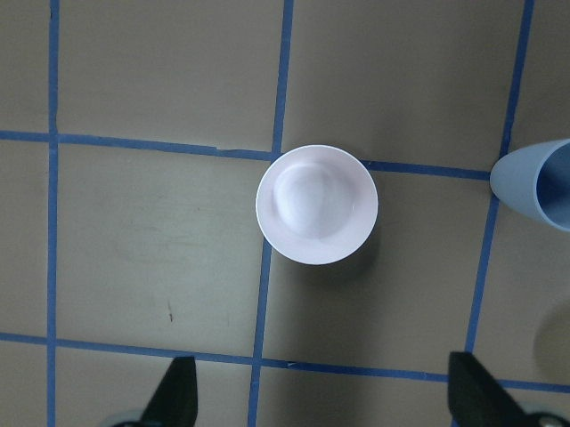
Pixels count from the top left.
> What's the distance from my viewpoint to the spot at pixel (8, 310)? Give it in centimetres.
Approximately 48.1 cm.
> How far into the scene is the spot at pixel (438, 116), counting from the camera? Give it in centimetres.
Approximately 43.2 cm.
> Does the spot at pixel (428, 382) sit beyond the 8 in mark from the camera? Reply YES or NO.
YES.
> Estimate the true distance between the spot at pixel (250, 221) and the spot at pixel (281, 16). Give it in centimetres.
Approximately 21.4 cm.
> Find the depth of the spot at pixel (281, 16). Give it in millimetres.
Approximately 418 mm.
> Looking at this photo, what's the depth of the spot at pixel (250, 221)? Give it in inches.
Approximately 18.0 in.
